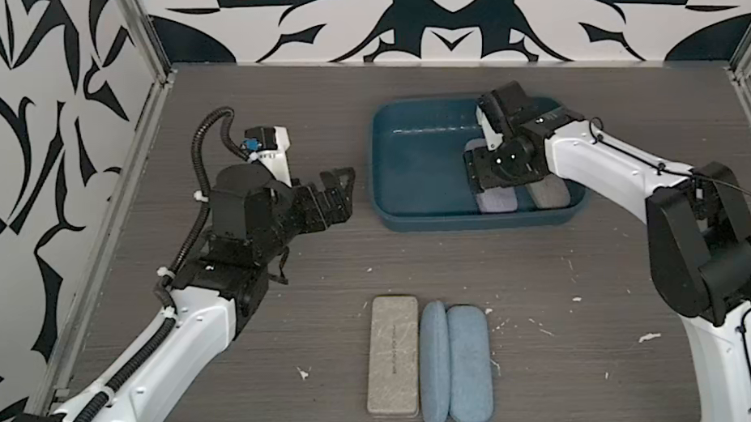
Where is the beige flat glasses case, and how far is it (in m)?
(393, 355), 0.839 m
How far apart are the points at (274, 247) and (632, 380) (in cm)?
53.2
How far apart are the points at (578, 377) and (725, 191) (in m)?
0.411
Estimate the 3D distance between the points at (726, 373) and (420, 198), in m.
0.518
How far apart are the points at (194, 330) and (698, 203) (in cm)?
49.9
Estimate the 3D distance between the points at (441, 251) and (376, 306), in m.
0.150
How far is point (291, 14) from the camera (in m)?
1.183
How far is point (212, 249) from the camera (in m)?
0.656
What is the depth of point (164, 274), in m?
0.638
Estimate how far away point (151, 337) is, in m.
0.514
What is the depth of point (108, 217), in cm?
106.9
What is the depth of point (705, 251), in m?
0.572
